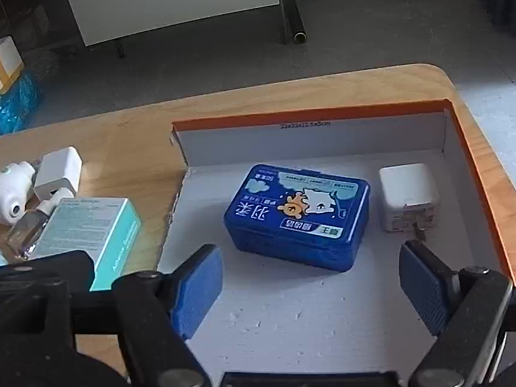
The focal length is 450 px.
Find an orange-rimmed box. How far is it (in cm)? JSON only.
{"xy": [279, 317], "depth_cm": 25.4}
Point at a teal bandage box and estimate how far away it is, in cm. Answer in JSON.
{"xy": [97, 226], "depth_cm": 28.9}
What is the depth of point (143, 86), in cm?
127.1
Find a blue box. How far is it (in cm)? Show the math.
Position in the image: (308, 217)
Opposite edges: (232, 200), (365, 228)
Apparent size = √((365 - 232)² + (228 - 200)²) = 136 px
True size ≈ 8.8 cm
Distance from the camera = focal length · true size / apparent size = 450 · 8.8 / 136 = 29.1 cm
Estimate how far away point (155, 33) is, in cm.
153.6
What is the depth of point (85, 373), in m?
0.05
